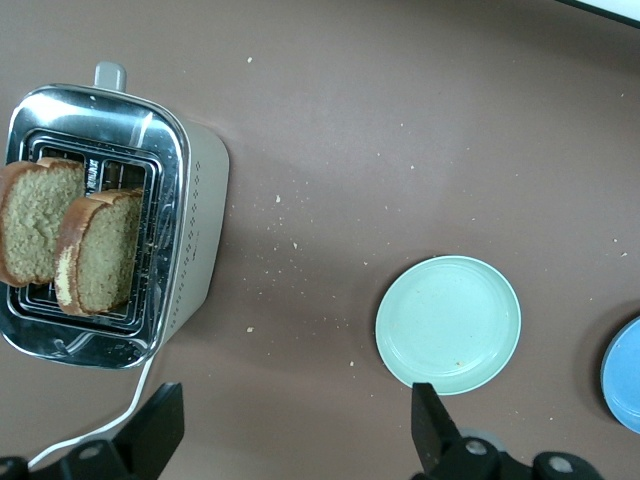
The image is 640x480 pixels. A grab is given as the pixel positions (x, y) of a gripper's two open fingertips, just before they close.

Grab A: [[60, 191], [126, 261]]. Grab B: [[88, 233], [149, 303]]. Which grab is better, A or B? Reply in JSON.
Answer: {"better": "A", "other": "finger_hits_object"}

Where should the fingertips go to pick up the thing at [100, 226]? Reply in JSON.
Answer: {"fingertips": [[56, 226], [124, 286]]}

